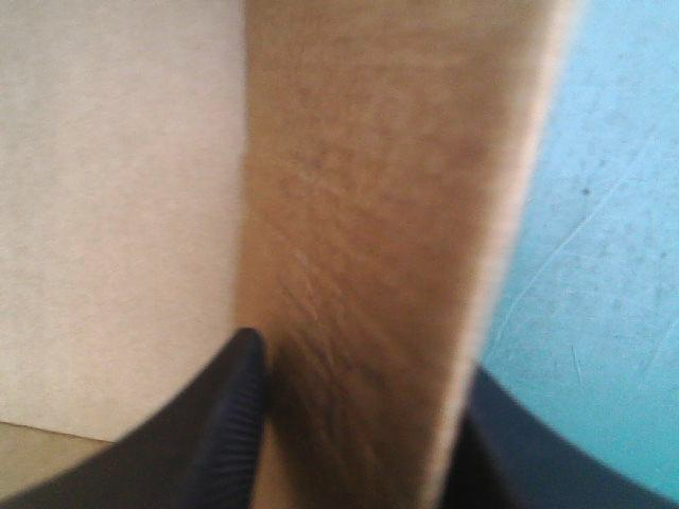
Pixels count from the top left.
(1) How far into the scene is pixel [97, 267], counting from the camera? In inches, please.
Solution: 7.2
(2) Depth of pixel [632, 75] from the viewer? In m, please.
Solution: 0.152
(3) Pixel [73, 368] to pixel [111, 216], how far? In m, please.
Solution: 0.060
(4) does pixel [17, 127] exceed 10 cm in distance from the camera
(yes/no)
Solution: yes
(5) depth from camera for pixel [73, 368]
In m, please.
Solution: 0.193
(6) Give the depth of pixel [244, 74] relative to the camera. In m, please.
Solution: 0.163
